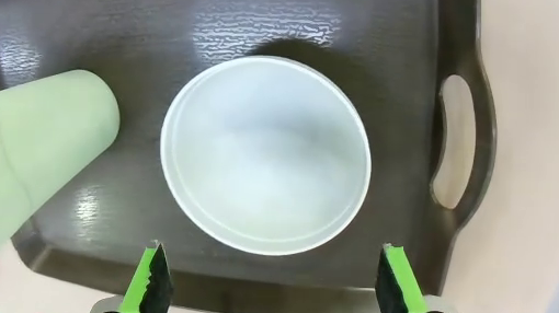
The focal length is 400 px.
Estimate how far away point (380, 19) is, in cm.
21.7
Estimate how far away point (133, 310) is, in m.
0.104
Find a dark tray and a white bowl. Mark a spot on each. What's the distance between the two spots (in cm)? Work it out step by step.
Dark tray: pixel (241, 4), depth ≈ 22.9 cm
White bowl: pixel (265, 166), depth ≈ 25.8 cm
Offset in the image plane ≈ 10.0 cm
Depth offset = 25.8 − 22.9 = 2.9 cm
Straight-line distance = √(offset in the image plane² + depth offset²) = √(10.0² + 2.9²) = 10.4 cm
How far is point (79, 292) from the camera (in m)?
0.383
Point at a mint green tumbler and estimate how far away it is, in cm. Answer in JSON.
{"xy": [11, 166], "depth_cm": 16.4}
